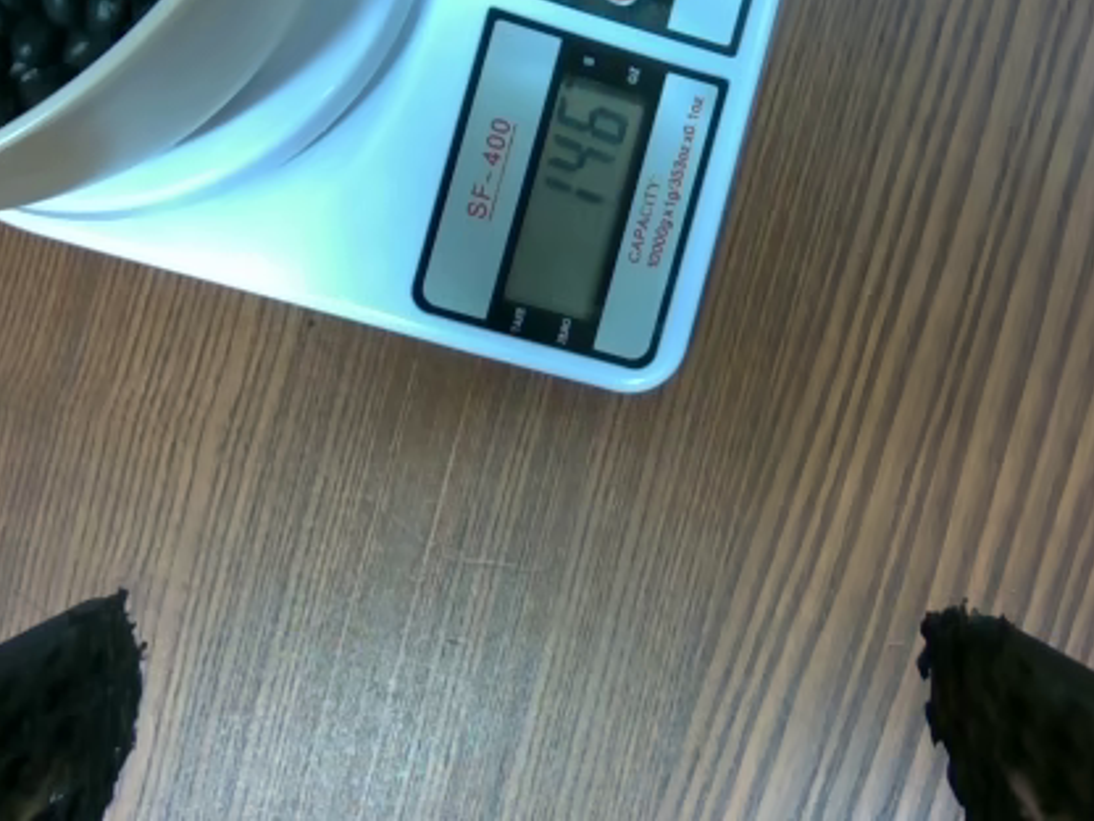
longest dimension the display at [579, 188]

0.050m

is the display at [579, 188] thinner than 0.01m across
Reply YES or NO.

NO

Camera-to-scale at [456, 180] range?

0.186m

